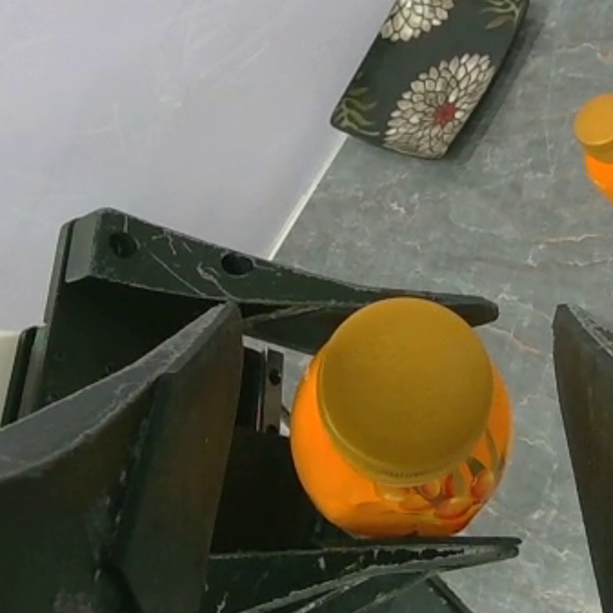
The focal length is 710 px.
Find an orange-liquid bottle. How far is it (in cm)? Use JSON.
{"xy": [401, 419], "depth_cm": 15.7}
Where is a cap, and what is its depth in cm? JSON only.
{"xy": [404, 370], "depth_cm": 15.9}
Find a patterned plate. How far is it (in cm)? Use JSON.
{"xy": [433, 60], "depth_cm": 75.0}
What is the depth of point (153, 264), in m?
0.197
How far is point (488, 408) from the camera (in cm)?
16.0
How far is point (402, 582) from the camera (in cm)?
20.3
